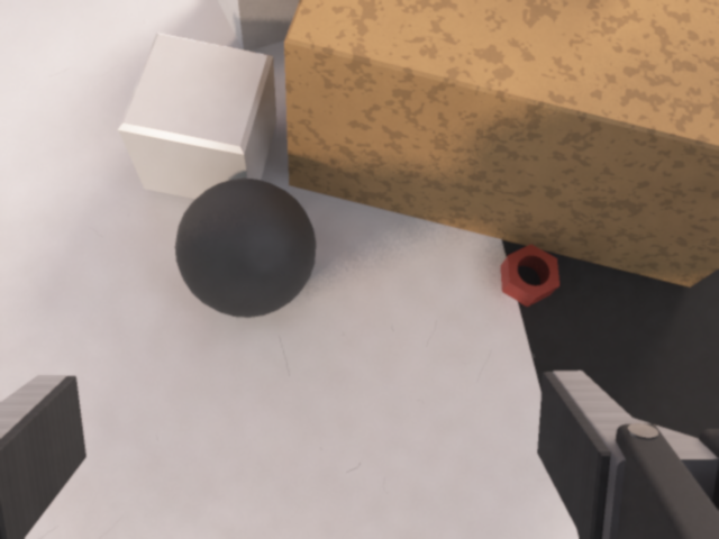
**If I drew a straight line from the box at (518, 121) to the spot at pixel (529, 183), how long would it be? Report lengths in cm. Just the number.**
2.7

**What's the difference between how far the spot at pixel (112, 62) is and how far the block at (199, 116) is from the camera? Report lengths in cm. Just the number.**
4.8

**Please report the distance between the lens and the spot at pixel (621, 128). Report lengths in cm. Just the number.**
15.2

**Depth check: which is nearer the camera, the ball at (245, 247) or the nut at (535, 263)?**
ball

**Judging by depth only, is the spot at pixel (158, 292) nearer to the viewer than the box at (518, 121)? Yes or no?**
No

